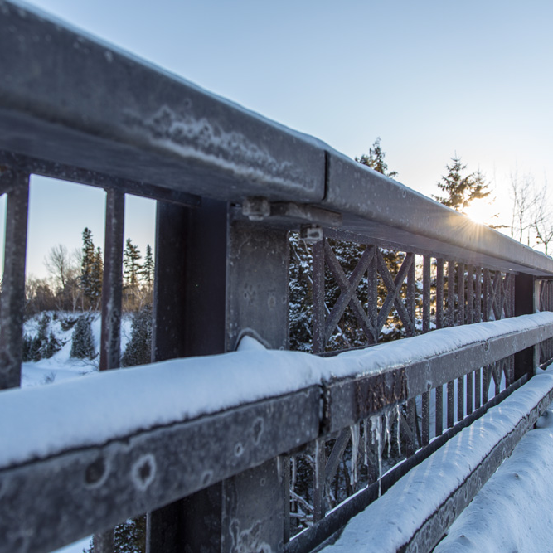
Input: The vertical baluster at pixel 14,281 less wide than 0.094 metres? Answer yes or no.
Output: yes
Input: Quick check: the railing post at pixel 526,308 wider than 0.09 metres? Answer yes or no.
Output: yes
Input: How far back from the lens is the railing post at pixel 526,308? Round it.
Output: 4.0 metres
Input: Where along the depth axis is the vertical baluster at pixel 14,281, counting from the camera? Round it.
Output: 1.2 metres
